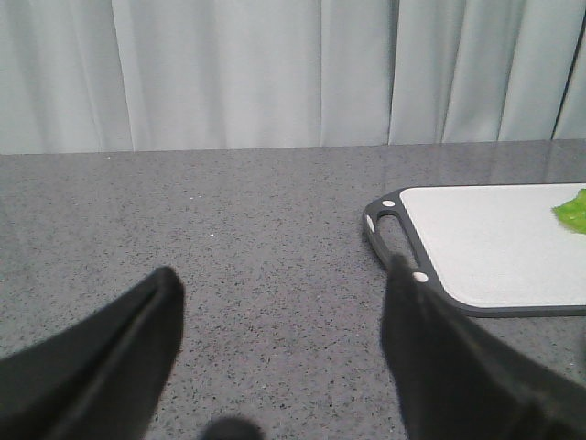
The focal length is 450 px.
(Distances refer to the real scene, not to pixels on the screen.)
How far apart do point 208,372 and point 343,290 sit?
147mm

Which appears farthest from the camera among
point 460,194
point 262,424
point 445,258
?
point 460,194

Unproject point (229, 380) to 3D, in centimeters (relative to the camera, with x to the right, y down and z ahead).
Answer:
(-4.8, 13.4, 33.4)

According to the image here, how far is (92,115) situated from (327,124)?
38.1 centimetres

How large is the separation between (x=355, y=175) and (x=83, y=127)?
0.449 metres

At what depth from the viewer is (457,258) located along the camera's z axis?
455 mm

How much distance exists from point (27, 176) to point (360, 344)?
1.874ft

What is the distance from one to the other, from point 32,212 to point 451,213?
524 millimetres

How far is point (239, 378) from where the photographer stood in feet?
1.103

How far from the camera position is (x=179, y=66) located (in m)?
0.698

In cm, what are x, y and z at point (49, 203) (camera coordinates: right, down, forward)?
(-32.0, 0.6, 59.5)

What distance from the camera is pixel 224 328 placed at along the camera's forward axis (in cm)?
38.3

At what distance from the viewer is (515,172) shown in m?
0.654

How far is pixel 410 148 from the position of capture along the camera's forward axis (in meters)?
0.752

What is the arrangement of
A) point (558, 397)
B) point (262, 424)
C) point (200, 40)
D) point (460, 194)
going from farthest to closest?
1. point (200, 40)
2. point (460, 194)
3. point (262, 424)
4. point (558, 397)

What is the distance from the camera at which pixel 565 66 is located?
715mm

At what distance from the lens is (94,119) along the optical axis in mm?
733

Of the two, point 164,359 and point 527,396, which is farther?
point 164,359

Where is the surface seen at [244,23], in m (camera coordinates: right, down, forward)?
(-0.073, -0.262, 0.672)

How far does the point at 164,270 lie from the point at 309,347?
277 millimetres

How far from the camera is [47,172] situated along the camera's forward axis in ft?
2.256

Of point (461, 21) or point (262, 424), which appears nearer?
point (262, 424)

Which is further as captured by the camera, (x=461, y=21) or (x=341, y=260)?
(x=461, y=21)
